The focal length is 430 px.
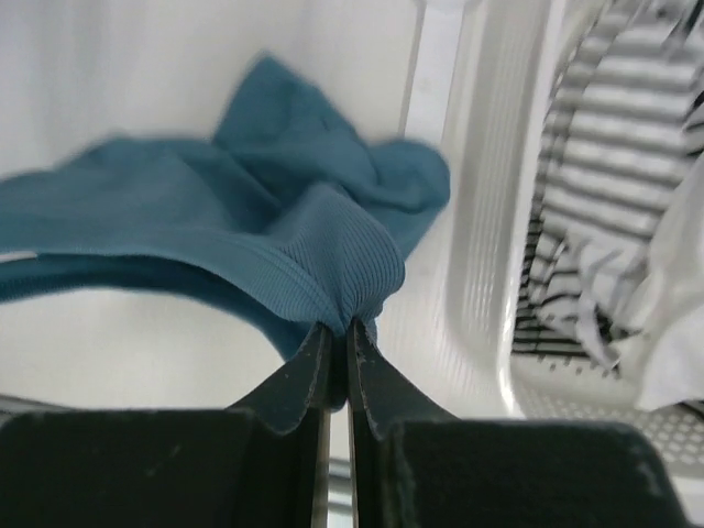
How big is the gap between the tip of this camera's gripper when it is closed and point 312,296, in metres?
0.014

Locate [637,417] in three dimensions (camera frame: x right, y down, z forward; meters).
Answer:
(0.225, 0.118, 0.336)

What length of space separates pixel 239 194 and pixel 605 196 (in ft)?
0.855

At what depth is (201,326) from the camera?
371 mm

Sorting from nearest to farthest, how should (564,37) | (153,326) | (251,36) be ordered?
(564,37) < (251,36) < (153,326)

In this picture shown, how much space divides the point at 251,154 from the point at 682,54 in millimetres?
295

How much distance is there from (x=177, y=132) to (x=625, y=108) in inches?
13.24

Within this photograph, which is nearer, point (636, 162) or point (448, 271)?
point (636, 162)

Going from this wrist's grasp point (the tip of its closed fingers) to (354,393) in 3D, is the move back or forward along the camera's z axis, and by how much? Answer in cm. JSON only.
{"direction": "back", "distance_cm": 6.3}

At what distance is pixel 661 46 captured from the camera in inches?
10.57

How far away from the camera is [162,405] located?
379mm

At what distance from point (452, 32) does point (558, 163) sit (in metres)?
0.127

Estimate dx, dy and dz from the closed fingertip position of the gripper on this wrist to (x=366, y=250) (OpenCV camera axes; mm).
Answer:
(9, -27, 13)

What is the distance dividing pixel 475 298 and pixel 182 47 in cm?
32.0

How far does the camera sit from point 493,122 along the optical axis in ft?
1.130

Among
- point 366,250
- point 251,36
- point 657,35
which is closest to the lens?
point 366,250

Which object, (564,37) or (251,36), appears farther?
(251,36)

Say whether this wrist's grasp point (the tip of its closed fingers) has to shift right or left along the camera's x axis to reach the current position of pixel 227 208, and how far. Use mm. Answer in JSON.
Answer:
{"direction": "left", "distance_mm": 83}

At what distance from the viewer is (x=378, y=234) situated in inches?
6.60

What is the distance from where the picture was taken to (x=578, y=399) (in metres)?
0.354

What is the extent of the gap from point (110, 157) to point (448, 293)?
0.284m

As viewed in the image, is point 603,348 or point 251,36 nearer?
point 603,348

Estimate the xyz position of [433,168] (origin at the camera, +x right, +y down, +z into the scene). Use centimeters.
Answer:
(6.0, -7.2, 31.3)

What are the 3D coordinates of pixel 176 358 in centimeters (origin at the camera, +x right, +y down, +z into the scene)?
(-15.3, 7.9, 37.5)

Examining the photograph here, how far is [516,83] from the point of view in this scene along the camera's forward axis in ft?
1.119

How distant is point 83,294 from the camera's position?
0.375 meters

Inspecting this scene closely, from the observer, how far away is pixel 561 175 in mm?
309
